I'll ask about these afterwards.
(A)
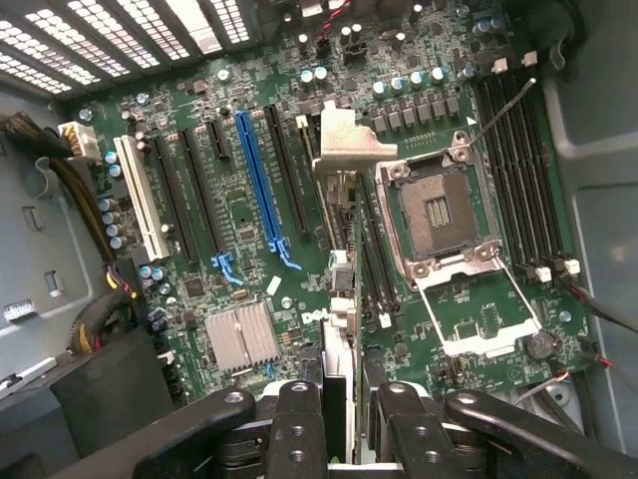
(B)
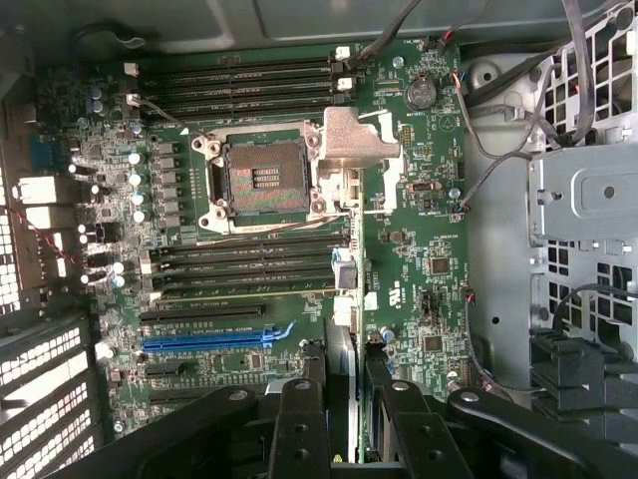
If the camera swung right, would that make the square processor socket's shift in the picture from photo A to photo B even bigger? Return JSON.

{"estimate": "yes"}

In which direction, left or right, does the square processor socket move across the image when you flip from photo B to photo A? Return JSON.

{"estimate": "right"}

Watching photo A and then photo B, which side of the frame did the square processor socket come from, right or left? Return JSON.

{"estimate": "right"}

